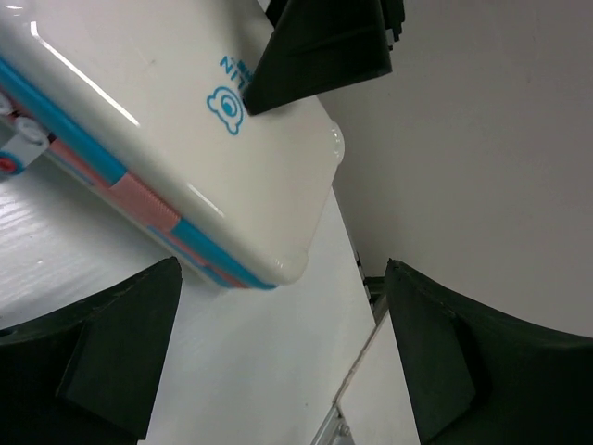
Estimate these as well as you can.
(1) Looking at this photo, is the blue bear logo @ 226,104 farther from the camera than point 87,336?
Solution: Yes
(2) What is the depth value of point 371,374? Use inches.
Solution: I'd estimate 16.8 inches.
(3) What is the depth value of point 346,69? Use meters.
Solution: Depth: 0.186 meters.
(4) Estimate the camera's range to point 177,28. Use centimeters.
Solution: About 16.7 centimeters.
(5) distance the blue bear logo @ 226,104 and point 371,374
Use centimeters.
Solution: Estimated: 36.1 centimeters.
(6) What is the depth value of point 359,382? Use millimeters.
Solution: Depth: 404 millimeters.
